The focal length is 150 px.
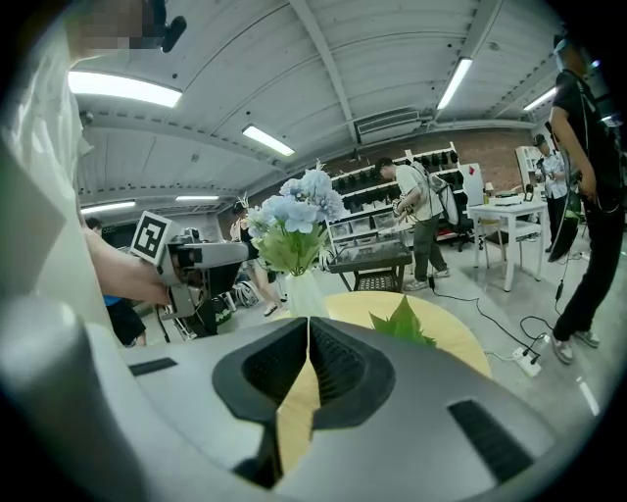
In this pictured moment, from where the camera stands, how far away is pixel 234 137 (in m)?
2.093

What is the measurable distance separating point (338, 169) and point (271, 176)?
204.1 cm

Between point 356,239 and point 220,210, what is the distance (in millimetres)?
4554

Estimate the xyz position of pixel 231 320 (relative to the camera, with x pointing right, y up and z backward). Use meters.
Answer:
(-1.216, -1.119, -1.966)

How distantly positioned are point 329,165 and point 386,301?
3702mm

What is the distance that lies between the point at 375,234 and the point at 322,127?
2.459 meters

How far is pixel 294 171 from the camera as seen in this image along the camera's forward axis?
12.533 ft

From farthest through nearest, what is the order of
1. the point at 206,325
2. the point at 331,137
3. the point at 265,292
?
the point at 331,137 → the point at 265,292 → the point at 206,325

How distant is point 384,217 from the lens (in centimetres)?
267.7

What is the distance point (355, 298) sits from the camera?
510 mm

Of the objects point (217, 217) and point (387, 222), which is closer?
point (387, 222)

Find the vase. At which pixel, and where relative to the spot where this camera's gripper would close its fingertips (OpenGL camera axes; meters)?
(305, 292), offset (-0.003, -0.025, -0.138)

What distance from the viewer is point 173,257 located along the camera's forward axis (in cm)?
16.5

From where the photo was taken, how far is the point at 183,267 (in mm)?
177

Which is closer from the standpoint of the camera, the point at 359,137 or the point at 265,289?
the point at 265,289

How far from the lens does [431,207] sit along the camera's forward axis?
3.965 ft

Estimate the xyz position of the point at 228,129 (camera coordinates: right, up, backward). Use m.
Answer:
(-1.344, 1.907, -1.845)

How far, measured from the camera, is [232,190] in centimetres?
436.2
